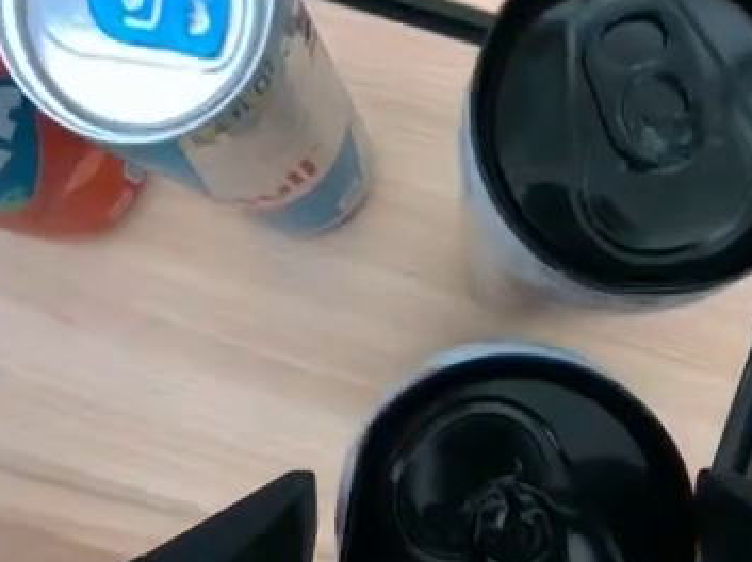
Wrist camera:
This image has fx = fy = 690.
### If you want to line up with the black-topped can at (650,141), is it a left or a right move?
Right

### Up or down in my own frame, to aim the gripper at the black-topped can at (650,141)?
Up

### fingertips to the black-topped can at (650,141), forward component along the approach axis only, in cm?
1.2 cm

